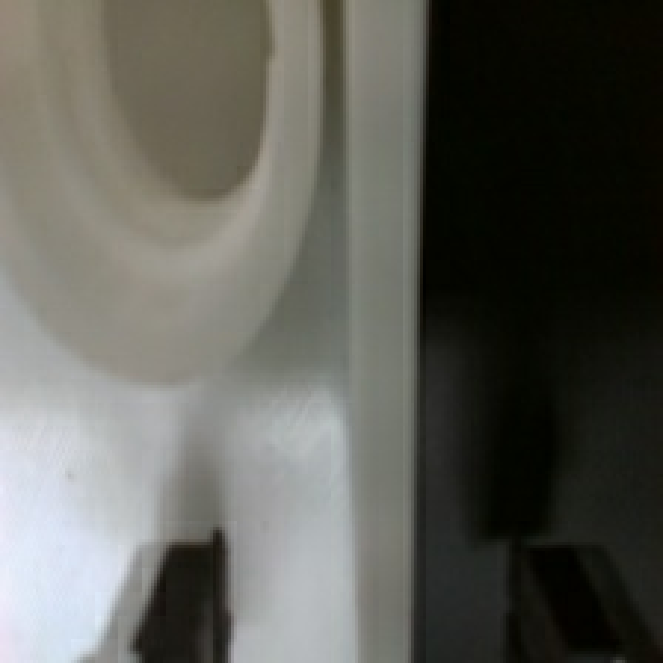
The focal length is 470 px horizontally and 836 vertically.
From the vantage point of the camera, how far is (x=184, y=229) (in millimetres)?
73

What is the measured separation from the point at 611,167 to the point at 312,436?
56 mm

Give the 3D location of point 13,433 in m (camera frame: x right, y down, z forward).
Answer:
(-0.058, 0.011, 0.084)

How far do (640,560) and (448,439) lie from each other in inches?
1.73

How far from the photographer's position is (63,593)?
0.304 ft

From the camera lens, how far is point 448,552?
93 mm

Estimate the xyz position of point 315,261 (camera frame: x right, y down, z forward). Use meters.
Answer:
(-0.004, -0.006, 0.078)

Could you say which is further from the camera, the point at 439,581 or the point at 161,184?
the point at 439,581

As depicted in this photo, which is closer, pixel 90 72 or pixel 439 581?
pixel 90 72

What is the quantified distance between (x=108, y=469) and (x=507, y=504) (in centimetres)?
7.5

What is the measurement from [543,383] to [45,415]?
0.292 feet

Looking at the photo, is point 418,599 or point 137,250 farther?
point 418,599

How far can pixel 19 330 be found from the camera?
0.260 ft

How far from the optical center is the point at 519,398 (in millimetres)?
85

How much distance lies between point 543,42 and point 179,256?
0.191 feet

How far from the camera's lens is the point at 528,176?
0.076m

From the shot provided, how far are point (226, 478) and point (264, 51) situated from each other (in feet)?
0.143

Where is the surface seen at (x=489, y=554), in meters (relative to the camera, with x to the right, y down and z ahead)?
(0.031, 0.026, 0.093)

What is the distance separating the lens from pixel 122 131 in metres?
0.071

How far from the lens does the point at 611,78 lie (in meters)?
0.072

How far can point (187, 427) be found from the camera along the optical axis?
0.084 meters
